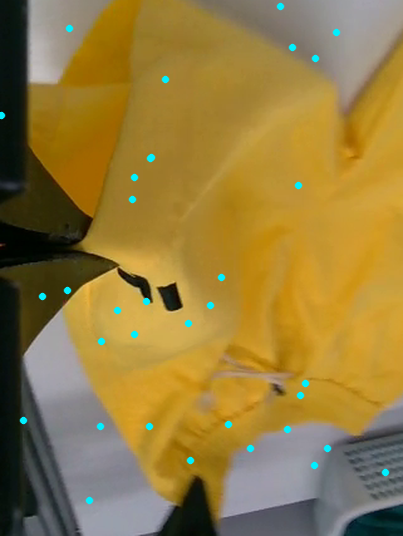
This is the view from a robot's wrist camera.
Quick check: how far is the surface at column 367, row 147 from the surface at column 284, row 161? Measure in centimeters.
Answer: Approx. 6.7 centimeters.
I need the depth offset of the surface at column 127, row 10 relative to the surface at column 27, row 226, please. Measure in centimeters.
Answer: Approx. 21.8 centimeters.
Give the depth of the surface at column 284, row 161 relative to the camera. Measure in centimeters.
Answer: Approx. 36.9 centimeters.
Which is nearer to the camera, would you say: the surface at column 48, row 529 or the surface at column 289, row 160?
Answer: The surface at column 289, row 160.
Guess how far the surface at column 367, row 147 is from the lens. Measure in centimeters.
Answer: Approx. 38.1 centimeters.
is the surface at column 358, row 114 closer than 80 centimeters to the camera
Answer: Yes.
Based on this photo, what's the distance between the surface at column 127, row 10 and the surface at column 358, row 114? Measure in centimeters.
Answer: Approx. 19.0 centimeters.
